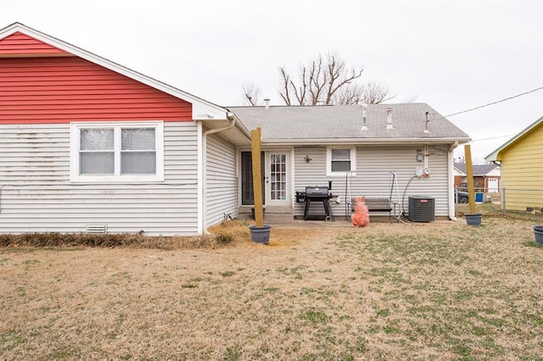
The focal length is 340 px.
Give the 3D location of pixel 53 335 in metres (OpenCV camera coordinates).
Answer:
(-1.86, 1.32, 2.88)

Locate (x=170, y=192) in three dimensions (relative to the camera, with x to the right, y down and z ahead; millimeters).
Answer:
(-2136, 259, 7117)

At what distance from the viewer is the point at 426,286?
4160 millimetres

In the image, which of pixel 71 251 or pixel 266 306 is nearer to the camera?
pixel 266 306

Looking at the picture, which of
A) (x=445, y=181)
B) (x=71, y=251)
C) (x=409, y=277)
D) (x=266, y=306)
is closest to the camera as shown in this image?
(x=266, y=306)

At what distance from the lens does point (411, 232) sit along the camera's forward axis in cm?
823

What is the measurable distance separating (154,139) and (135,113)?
661mm

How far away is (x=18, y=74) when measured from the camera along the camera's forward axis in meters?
7.11

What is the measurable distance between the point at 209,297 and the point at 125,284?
48.8 inches

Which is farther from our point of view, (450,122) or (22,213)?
(450,122)

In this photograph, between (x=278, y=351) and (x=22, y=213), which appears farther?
(x=22, y=213)

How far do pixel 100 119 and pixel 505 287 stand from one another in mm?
7529

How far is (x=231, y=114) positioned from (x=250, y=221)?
360 centimetres

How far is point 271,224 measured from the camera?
33.1ft

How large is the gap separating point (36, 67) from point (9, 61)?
615 millimetres

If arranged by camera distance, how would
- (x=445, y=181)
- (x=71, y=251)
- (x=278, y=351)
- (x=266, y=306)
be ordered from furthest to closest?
(x=445, y=181), (x=71, y=251), (x=266, y=306), (x=278, y=351)

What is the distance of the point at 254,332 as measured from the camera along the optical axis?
9.52ft

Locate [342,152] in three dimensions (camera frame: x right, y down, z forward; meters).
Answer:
(2.31, -0.90, 10.99)

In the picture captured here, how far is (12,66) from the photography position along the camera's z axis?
7125 millimetres

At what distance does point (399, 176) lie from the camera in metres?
10.8

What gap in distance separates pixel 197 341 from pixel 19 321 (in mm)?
1768

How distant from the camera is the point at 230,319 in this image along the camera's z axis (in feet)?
10.4

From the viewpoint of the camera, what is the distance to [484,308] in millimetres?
3422
